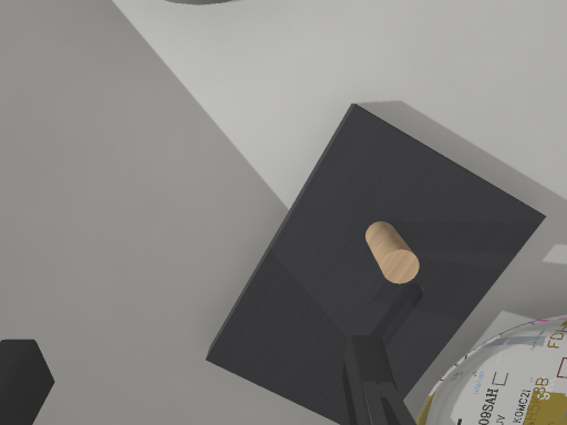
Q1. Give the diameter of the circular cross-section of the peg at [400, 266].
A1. 1.2 centimeters.

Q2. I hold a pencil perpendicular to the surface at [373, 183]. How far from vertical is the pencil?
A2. 0 degrees.

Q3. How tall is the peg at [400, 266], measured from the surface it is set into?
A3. 3.2 centimeters.

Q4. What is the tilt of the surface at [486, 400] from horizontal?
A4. 0 degrees.

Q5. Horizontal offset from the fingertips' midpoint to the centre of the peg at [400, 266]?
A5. 6.5 centimeters.

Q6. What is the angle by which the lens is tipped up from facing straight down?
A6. 16 degrees.

